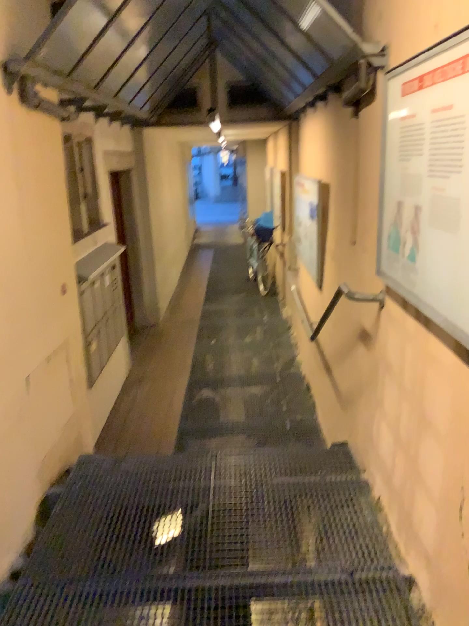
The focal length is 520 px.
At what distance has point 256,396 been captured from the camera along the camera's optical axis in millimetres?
4809

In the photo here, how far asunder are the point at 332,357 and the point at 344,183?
1.27m

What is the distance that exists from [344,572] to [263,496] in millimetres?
604

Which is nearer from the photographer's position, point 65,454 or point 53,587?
point 53,587

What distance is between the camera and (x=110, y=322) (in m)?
4.50

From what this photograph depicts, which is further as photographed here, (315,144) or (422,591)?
(315,144)

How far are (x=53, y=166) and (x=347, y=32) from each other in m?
1.75

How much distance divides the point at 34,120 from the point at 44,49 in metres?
0.34

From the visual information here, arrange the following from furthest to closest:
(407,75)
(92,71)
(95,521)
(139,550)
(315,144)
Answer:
(315,144)
(92,71)
(95,521)
(139,550)
(407,75)

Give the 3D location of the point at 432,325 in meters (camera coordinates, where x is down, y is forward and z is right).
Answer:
(0.07, 1.94, 0.75)

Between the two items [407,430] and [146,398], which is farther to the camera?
[146,398]

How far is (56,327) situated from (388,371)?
71.6 inches

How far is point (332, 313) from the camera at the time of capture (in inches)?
149

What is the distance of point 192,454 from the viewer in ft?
10.1

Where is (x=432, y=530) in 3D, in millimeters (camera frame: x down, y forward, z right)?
(832, 1918, 737)

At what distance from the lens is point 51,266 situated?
9.46 ft

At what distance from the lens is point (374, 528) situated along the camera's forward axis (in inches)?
94.2

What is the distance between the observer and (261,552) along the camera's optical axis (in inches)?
89.4

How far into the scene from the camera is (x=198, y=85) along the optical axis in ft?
15.6

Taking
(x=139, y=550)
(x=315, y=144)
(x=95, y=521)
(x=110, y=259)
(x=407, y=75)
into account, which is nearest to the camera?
(x=407, y=75)

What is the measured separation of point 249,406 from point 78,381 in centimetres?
182

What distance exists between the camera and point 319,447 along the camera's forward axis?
10.5 ft

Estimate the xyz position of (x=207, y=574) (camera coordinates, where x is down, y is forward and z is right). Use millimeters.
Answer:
(1127, 2174, -109)
